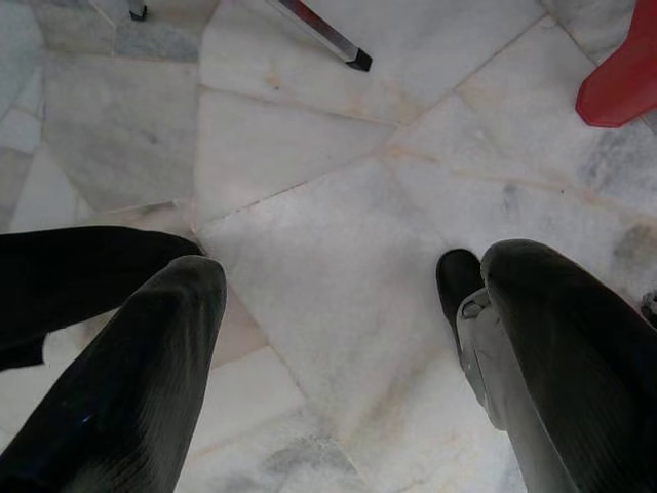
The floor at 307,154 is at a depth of 65.8 cm.
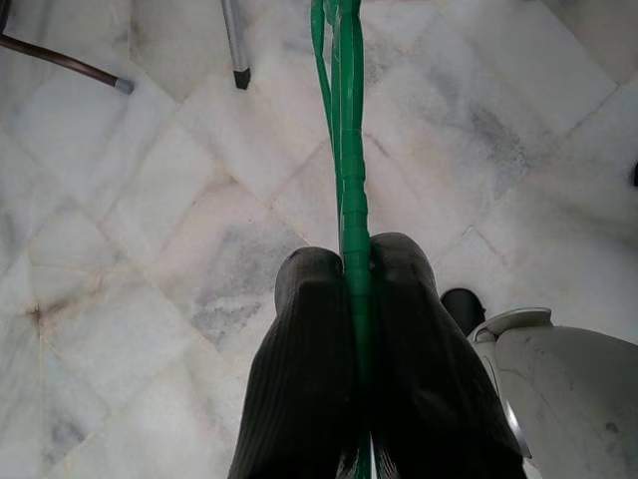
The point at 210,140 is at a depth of 74.7 cm.
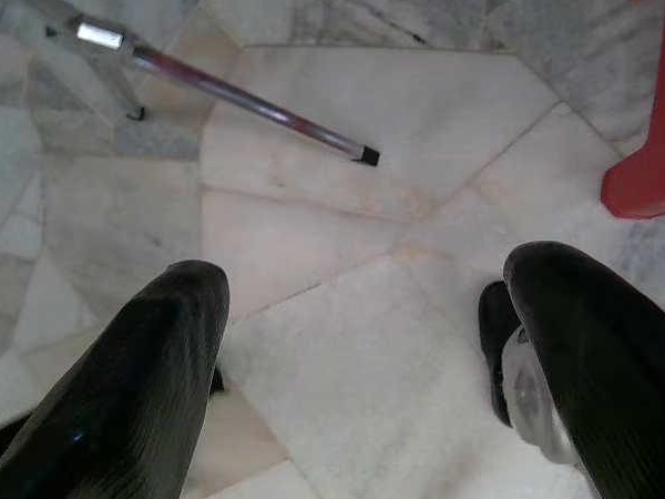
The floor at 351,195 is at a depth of 66.5 cm.
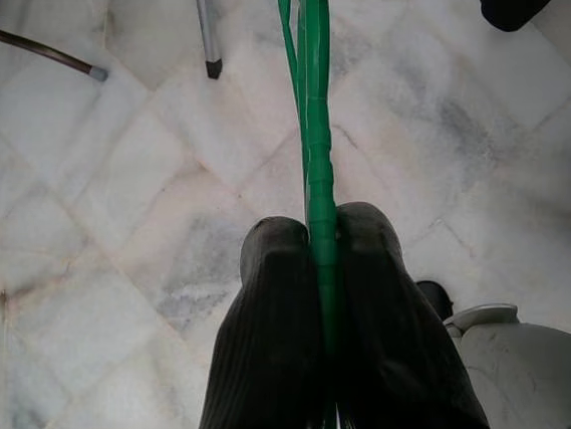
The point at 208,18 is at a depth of 67.4 cm.
